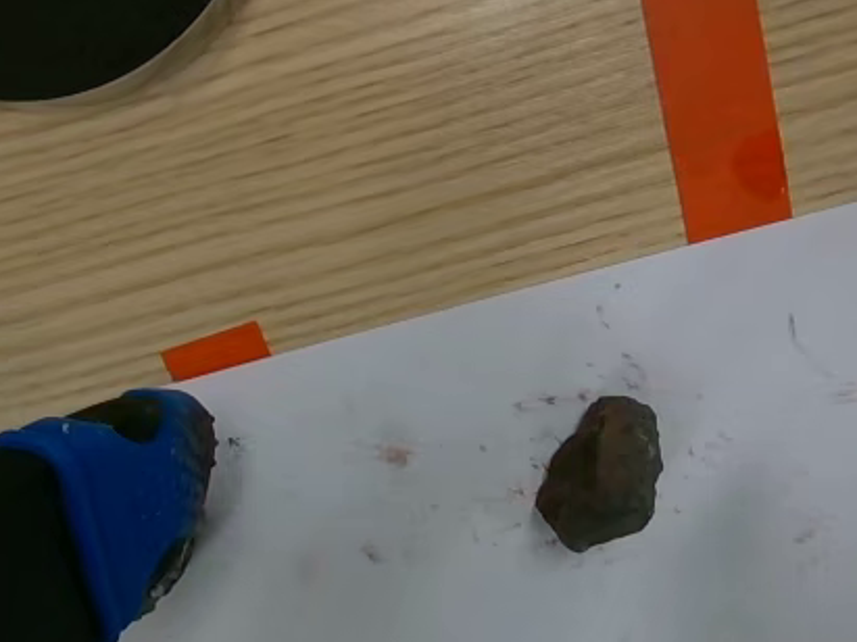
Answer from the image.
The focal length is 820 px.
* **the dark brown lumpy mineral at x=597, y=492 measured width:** 0.8in
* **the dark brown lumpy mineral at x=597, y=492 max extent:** 1.2in
